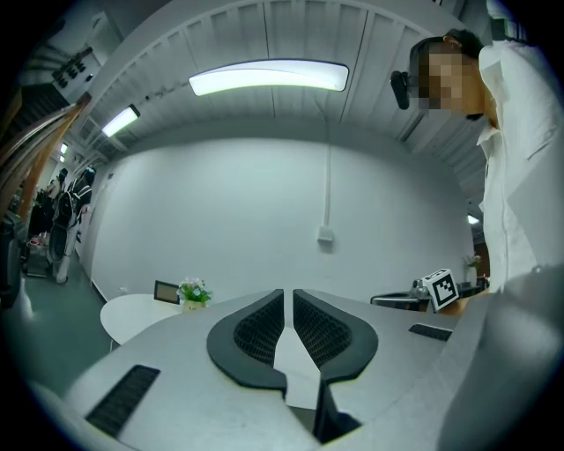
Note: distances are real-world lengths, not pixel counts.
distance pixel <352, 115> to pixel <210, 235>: 176.9 cm.
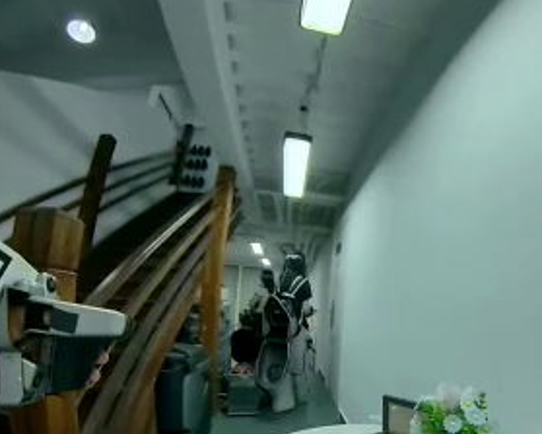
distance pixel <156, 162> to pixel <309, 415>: 408.5 cm.
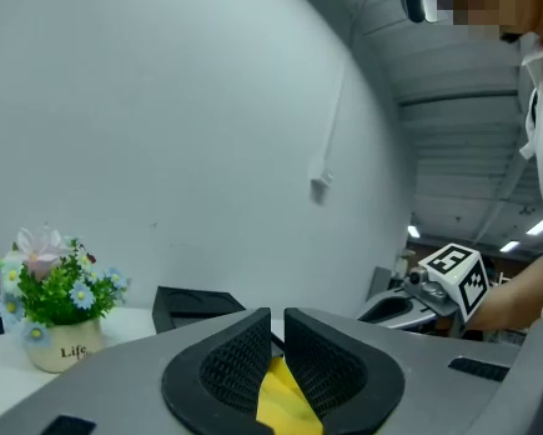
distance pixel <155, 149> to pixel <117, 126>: 10.2 cm.
